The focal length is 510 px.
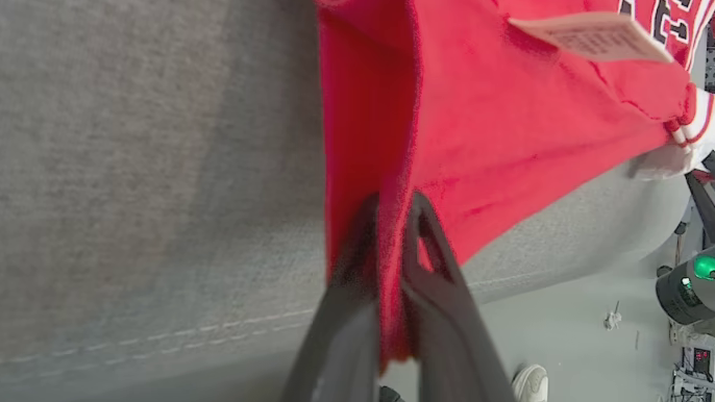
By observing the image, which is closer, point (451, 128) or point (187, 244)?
point (187, 244)

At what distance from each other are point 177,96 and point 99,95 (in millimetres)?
13

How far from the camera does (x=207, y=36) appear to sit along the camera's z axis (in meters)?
0.09

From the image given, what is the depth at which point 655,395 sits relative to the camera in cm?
206.2

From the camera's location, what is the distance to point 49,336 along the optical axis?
0.09 m

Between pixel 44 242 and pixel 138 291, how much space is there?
2.2 cm

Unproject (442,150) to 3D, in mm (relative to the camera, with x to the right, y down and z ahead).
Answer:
(22, -13, 127)

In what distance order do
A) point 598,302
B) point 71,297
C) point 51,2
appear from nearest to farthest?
point 51,2
point 71,297
point 598,302

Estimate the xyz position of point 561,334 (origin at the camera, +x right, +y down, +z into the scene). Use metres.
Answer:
(0.487, 0.319, 1.196)

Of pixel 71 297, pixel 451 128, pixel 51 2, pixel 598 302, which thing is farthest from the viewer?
pixel 598 302

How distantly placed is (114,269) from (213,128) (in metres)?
0.03

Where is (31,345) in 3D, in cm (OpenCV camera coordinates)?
(-5.8, 2.6, 9.3)

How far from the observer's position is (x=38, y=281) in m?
0.09

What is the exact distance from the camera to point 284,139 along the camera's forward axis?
10.9 centimetres

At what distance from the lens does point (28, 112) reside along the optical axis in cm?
7.4

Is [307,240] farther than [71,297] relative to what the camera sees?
Yes

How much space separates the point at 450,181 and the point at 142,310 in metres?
0.08

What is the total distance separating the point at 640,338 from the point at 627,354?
19.4 cm

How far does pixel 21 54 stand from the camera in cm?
7.1

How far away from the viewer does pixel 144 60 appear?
0.08 metres

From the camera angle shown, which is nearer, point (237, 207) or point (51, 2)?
point (51, 2)

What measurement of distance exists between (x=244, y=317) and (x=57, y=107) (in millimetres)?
68

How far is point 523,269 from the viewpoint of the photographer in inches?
10.02
